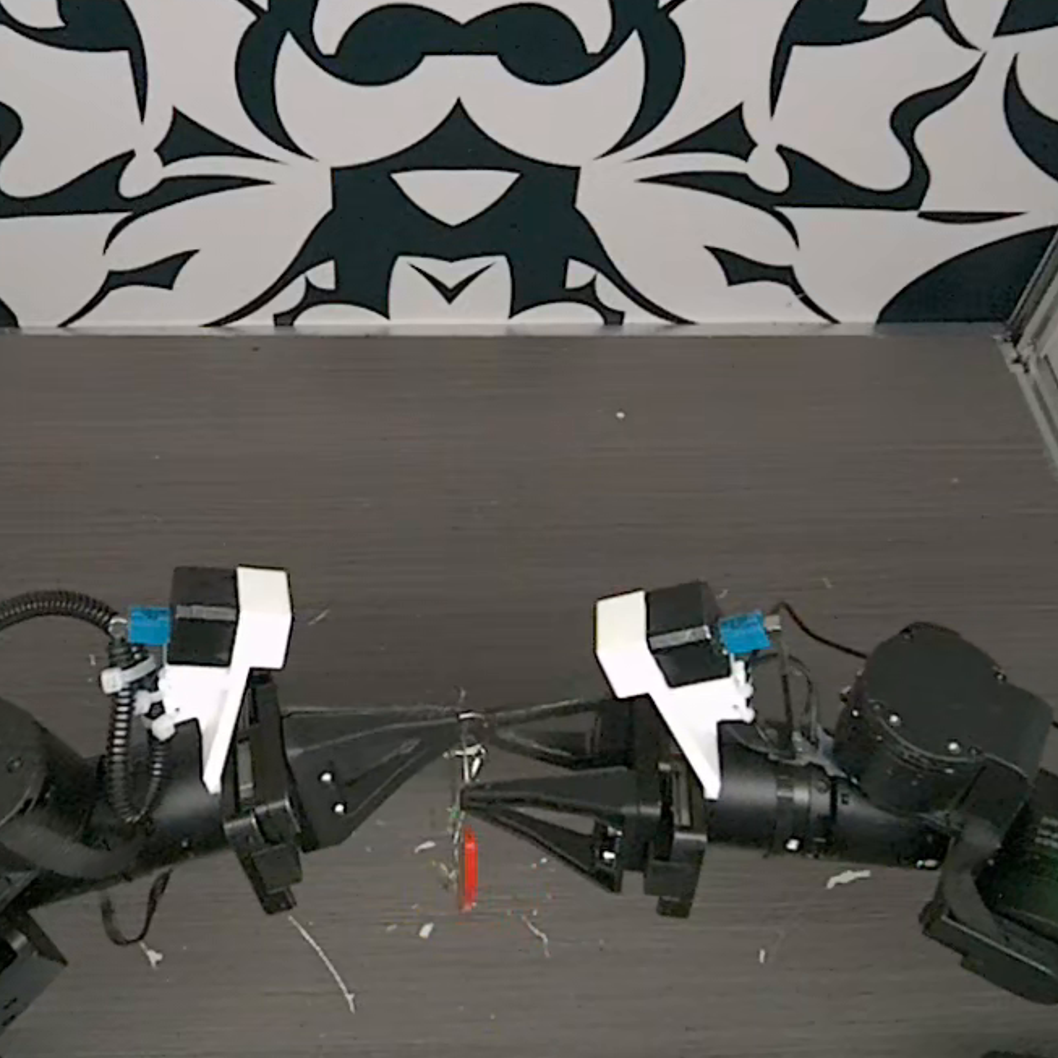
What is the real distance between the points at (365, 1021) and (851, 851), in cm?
43.1
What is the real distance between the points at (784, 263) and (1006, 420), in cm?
26.2
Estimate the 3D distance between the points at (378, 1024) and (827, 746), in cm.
45.4
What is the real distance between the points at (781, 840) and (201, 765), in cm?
24.5
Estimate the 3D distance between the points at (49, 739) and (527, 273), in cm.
84.7
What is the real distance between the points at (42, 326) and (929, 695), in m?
1.013
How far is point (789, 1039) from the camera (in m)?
0.819
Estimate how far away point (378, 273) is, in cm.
122.1
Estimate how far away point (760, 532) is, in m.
1.097
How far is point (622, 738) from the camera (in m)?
0.563
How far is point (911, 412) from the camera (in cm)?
120.8
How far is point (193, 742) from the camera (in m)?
0.514
